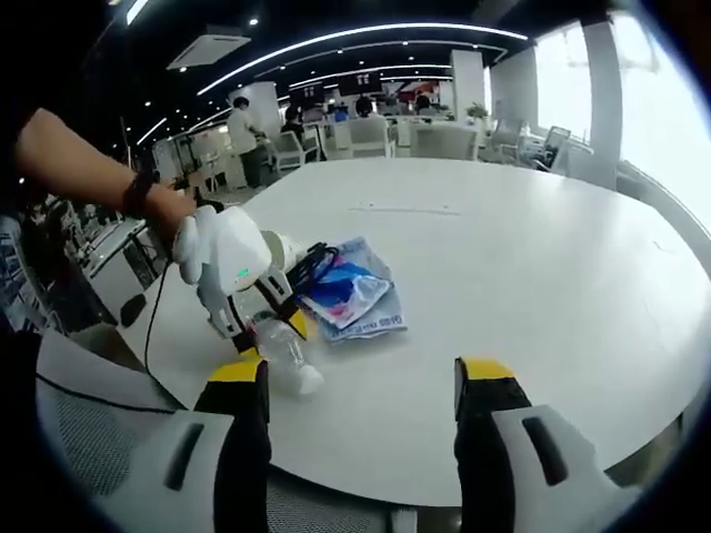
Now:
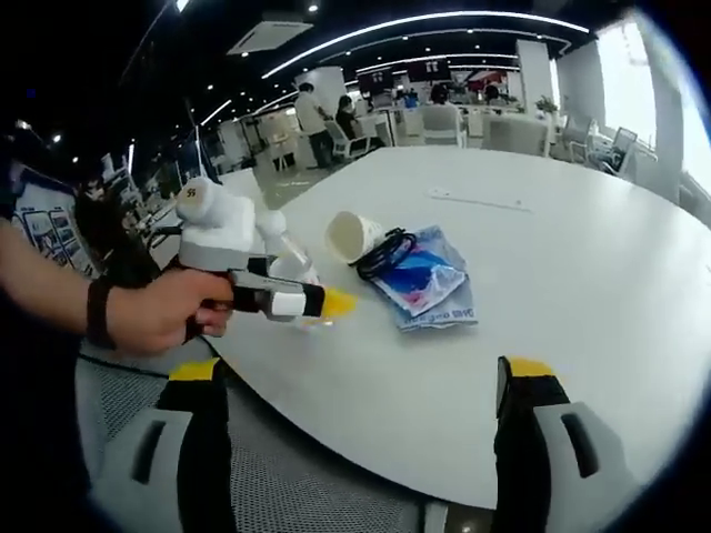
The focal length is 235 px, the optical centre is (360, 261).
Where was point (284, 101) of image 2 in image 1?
[218, 118]
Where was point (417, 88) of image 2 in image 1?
[347, 101]
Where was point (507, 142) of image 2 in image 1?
[435, 149]
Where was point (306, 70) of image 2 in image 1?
[240, 86]
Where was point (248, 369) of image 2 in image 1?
[190, 398]
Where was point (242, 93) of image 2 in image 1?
[177, 111]
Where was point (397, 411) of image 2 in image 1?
[338, 425]
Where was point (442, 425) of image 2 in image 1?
[388, 434]
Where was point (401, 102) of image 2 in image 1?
[332, 116]
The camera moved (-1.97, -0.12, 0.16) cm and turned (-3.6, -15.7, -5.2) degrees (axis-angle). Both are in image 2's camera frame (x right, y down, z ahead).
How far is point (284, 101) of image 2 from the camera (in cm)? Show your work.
Match in image 1: (218, 118)
Lens distortion: too large to triangulate
Estimated depth: about 489.6 cm
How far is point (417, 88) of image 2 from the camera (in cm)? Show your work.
Match in image 1: (347, 101)
Lens distortion: too large to triangulate
Estimated depth: about 253.8 cm
